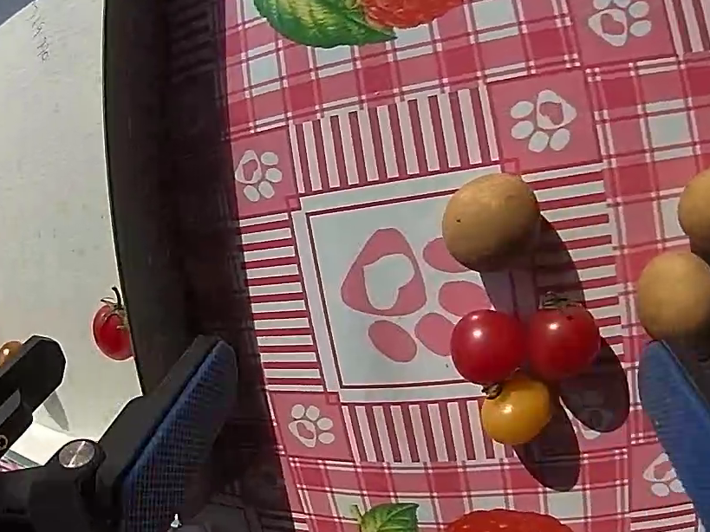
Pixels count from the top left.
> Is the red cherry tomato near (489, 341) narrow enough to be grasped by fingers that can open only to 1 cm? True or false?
false
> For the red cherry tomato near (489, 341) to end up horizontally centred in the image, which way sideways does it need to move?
left
